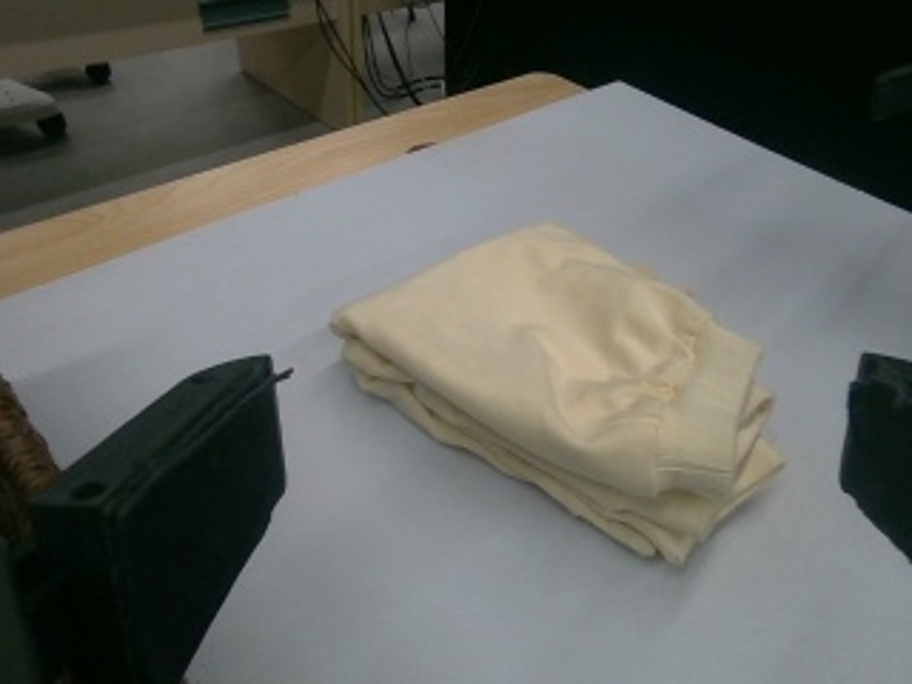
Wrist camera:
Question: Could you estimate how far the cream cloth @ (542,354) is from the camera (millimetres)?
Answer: About 297mm.

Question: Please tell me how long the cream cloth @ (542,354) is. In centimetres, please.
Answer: Roughly 19.8cm at its longest.

